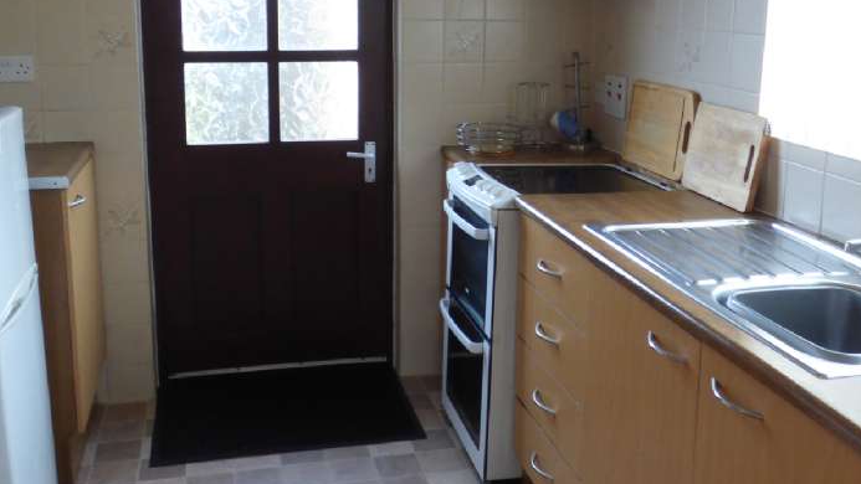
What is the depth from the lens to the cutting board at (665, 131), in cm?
281.8
